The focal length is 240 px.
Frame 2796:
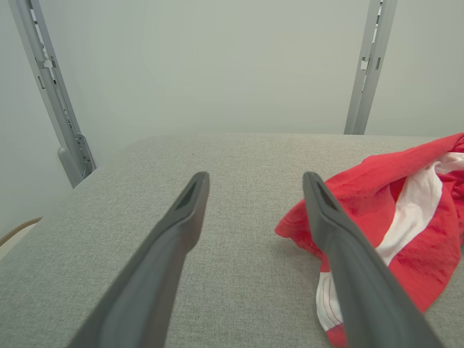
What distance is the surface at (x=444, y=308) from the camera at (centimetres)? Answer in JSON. {"value_cm": 19.2}
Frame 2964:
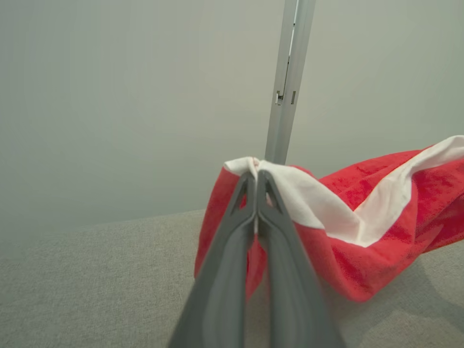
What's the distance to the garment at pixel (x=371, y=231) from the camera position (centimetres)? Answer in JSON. {"value_cm": 16.9}
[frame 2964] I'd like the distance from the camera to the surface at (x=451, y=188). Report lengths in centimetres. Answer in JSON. {"value_cm": 17.4}
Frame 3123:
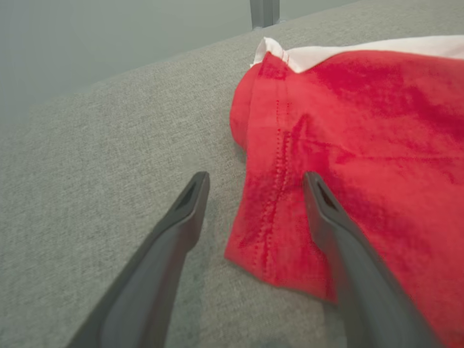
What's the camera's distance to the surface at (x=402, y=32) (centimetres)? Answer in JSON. {"value_cm": 18.8}
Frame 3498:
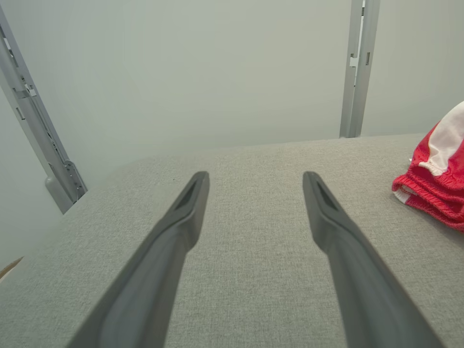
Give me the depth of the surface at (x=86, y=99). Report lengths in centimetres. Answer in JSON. {"value_cm": 74.6}
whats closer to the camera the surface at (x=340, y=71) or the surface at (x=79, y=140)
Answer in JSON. {"value": "surface at (x=340, y=71)"}
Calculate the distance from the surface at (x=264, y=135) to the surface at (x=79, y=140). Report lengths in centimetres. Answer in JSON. {"value_cm": 63.1}
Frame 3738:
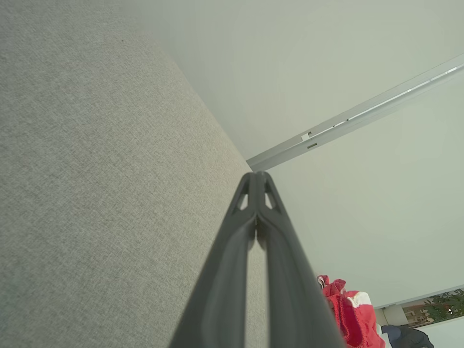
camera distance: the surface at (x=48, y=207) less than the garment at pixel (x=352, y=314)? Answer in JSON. {"value": true}
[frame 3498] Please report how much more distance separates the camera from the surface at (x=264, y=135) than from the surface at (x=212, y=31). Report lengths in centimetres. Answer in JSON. {"value_cm": 14.6}
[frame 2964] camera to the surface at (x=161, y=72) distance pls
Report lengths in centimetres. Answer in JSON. {"value_cm": 48.5}
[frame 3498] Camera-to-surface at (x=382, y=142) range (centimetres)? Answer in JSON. {"value_cm": 43.0}
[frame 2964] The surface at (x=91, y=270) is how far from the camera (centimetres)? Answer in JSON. {"value_cm": 27.3}
